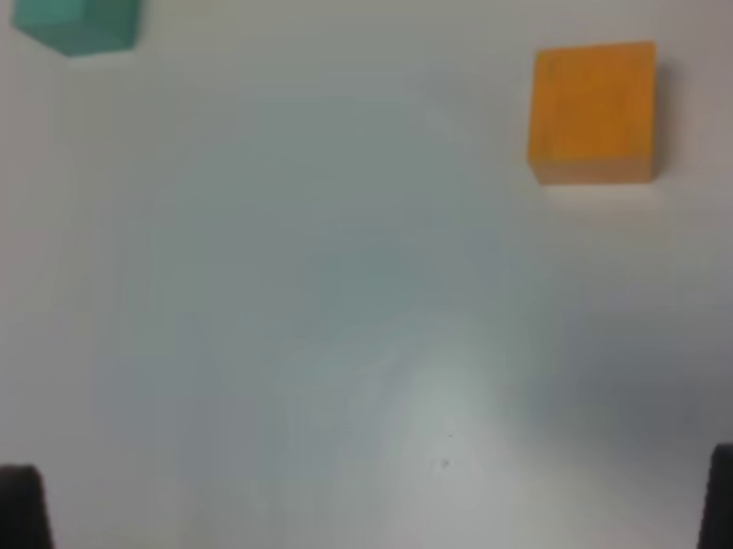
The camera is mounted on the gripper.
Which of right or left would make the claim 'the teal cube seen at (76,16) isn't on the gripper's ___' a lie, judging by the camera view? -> left
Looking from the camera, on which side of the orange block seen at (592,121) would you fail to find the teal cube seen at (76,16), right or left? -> right
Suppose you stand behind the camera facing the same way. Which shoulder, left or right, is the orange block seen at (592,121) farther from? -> left
